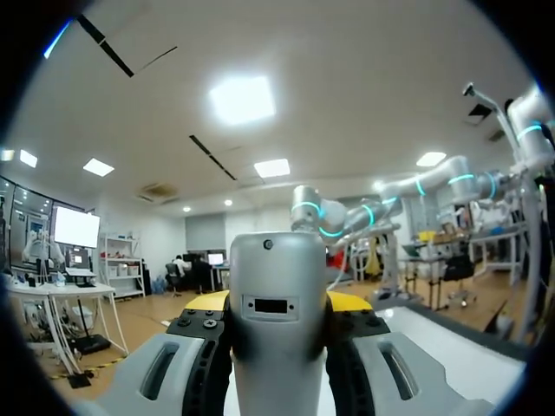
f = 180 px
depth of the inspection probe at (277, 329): 2.8 in.
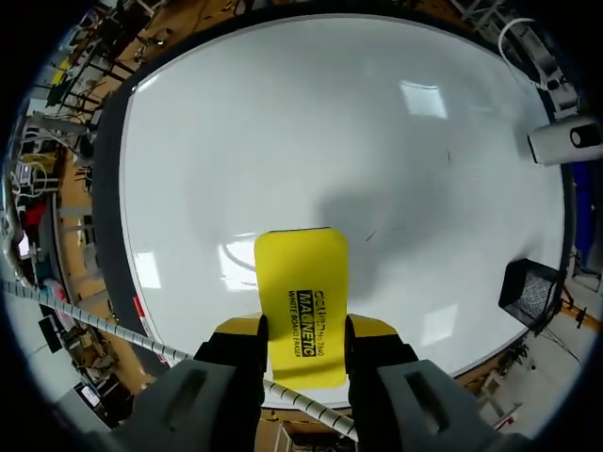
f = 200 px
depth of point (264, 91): 6.9 in.
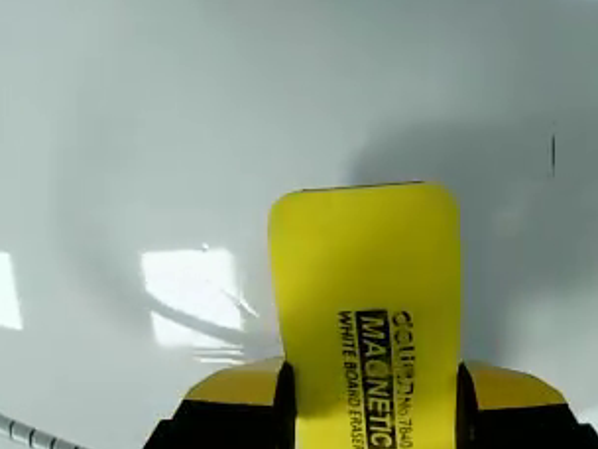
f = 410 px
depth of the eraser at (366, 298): 3.8 in.
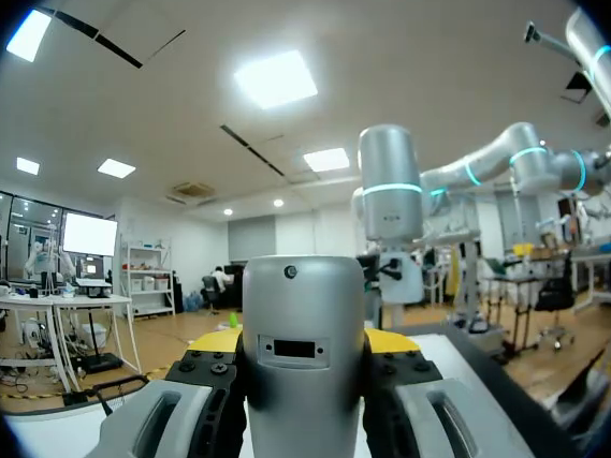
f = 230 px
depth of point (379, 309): 12.4 in.
